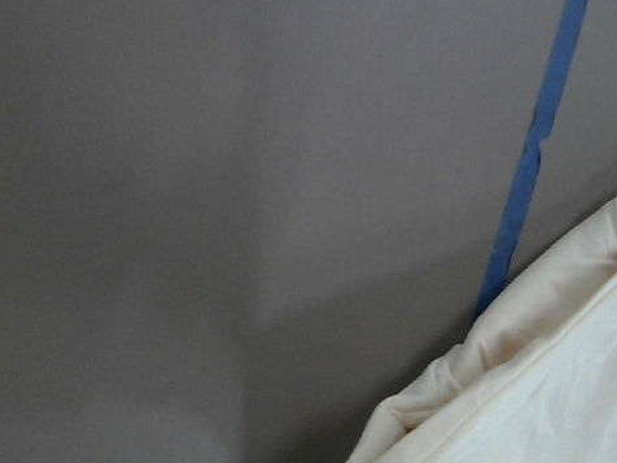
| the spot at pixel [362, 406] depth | 19.6 centimetres |
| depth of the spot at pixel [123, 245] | 16.6 centimetres |
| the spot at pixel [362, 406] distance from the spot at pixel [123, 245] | 9.1 centimetres |
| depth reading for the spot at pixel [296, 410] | 18.8 centimetres |
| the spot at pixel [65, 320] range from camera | 16.2 centimetres |
